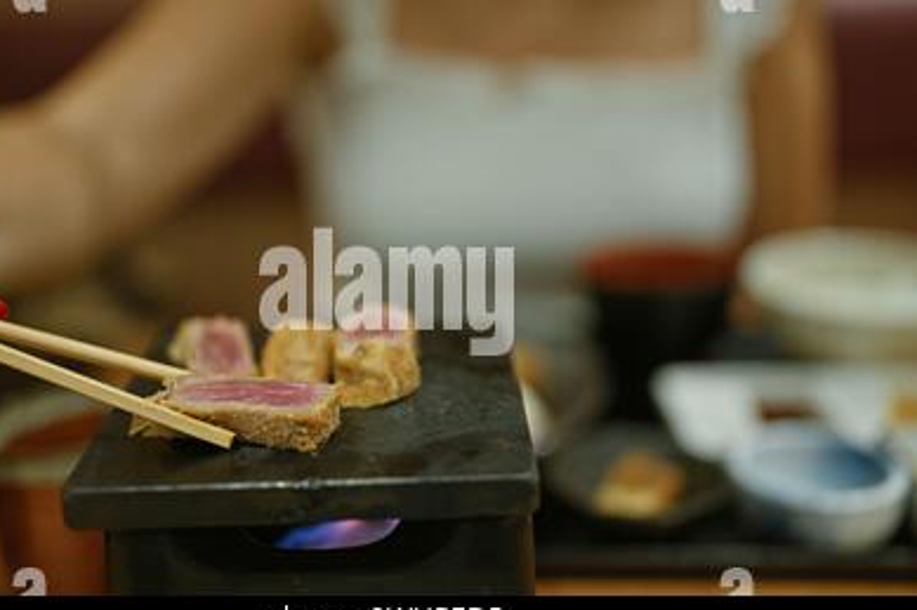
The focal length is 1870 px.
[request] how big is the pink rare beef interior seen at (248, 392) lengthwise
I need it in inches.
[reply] approximately 2.0 in
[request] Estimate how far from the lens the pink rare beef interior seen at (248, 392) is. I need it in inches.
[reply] approximately 23.9 in
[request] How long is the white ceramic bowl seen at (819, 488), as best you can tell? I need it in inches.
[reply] approximately 3.6 in
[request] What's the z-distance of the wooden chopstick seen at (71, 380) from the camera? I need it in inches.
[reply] approximately 23.0 in
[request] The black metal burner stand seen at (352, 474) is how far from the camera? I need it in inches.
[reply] approximately 22.7 in
